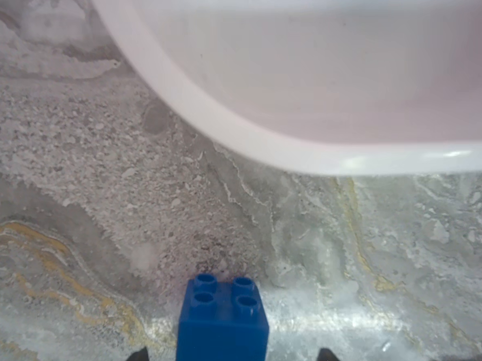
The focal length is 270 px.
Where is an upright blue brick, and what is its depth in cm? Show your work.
Pixel: (220, 349)
Edges: (176, 347), (265, 354)
Span in the image = √((265 - 176)² + (354 - 347)²) = 89 px
Actual span ≈ 3.1 cm
Distance from the camera = focal length × actual span / span in the image = 270 × 3.1 / 89 = 9.4 cm
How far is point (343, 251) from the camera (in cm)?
12.4
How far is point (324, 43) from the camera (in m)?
0.11
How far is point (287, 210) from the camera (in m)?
0.12
